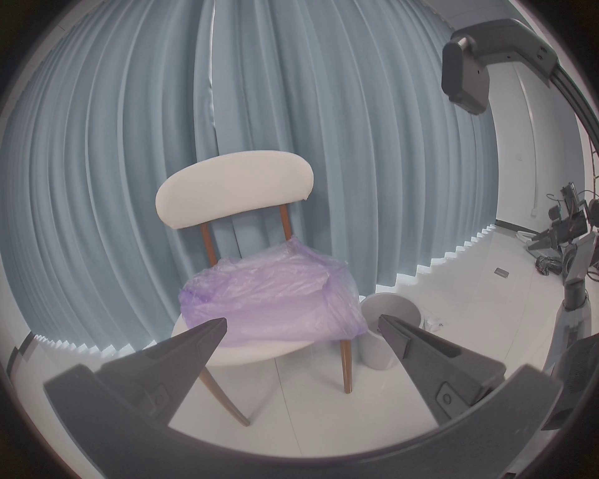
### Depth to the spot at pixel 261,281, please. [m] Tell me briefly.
The spot at pixel 261,281 has a depth from the camera of 0.346 m.

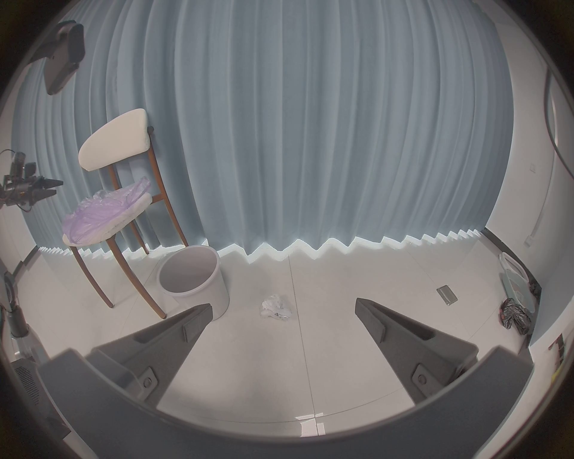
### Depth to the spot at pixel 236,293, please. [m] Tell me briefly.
The spot at pixel 236,293 has a depth from the camera of 0.636 m.

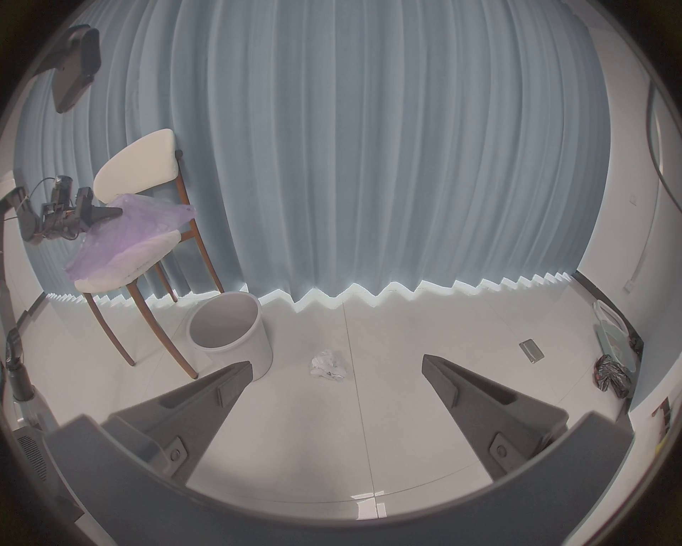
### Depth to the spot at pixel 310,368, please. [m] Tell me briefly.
The spot at pixel 310,368 has a depth from the camera of 0.576 m.

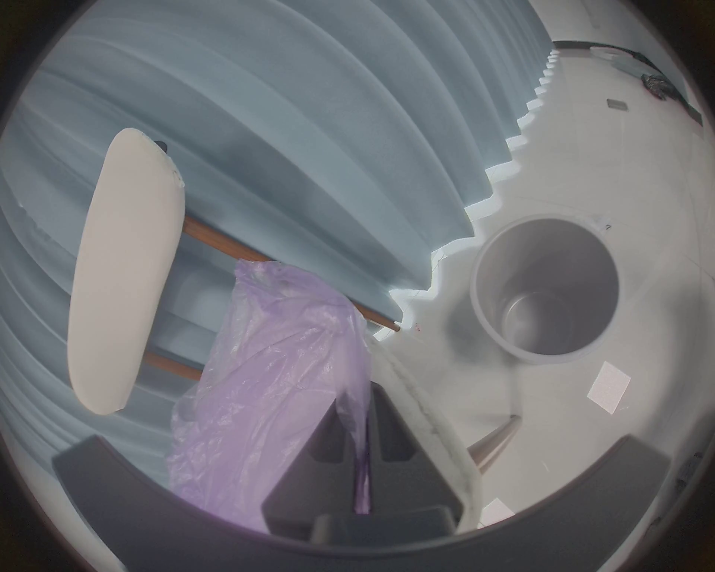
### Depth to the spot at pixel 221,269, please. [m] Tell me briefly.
The spot at pixel 221,269 has a depth from the camera of 0.366 m.

